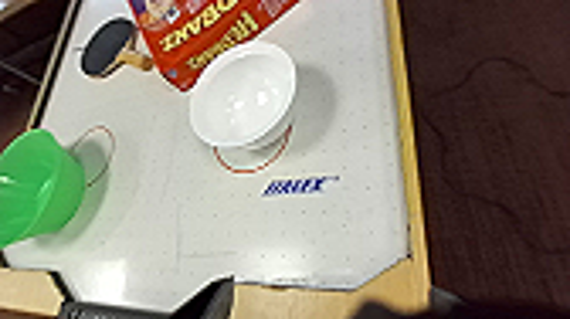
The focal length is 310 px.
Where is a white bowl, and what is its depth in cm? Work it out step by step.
Position in the image: (242, 96)
Opposite edges: (191, 95), (293, 95)
Size in the image = 293 − 191 = 102 px
True size ≈ 13.6 cm
Depth = focal length × true size / size in the image = 310 × 13.6 / 102 = 41.3 cm
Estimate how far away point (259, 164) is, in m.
0.411
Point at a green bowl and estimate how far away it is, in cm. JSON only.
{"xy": [35, 191], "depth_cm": 59.0}
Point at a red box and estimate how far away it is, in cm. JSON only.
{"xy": [212, 28], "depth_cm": 46.5}
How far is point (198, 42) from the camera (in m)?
0.469
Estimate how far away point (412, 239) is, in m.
0.307
